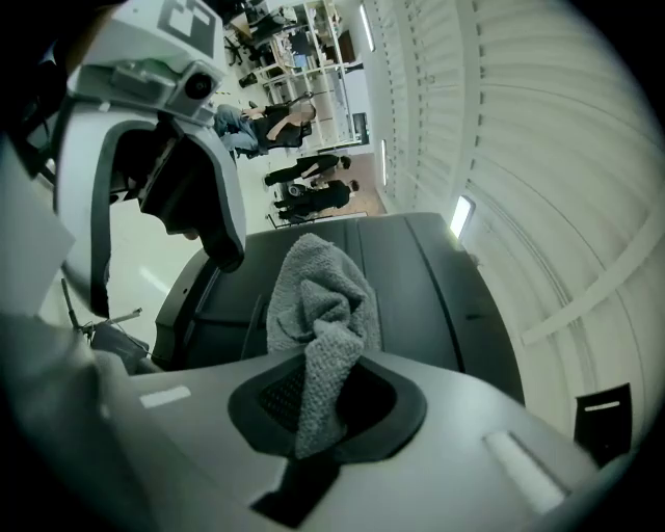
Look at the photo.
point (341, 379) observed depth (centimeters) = 8
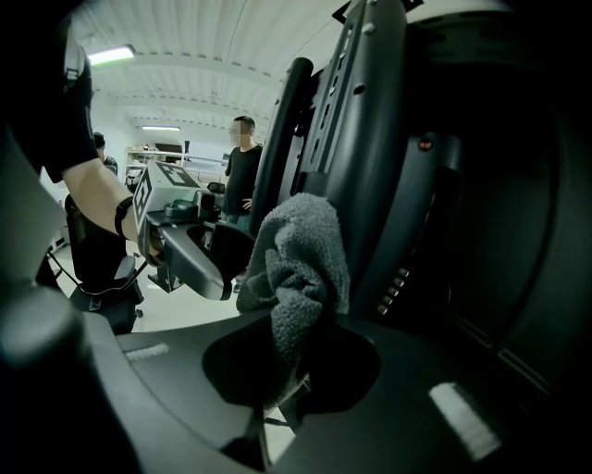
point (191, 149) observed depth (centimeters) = 359
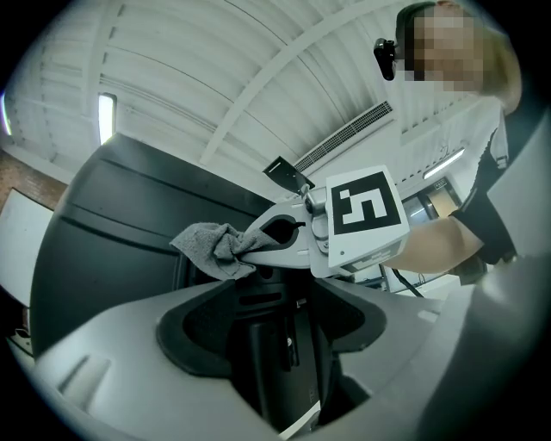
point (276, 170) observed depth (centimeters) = 55
